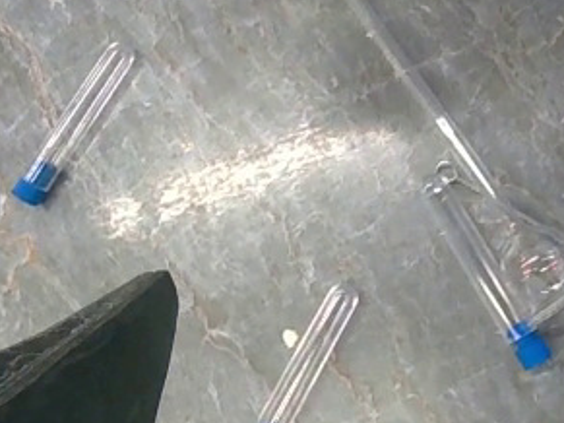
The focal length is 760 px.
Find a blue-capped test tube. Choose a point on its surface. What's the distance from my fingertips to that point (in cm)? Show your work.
Where the fingertips would meet: at (387, 300), depth ~ 14.9 cm
Blue-capped test tube: at (72, 134), depth ~ 35.1 cm
Forward = object depth - fingertip depth = 35.1 - 14.9 = 20.2 cm
Right of the fingertips ~ -14.9 cm
Down from the fingertips ~ -4.8 cm
Total distance = sqrt(forward**2 + right**2 + down**2) = sqrt(20.2**2 + (-14.9)**2 + (-4.8)**2) = 25.6 cm
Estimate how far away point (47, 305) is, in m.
0.341
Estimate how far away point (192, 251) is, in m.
0.334
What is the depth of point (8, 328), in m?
0.342
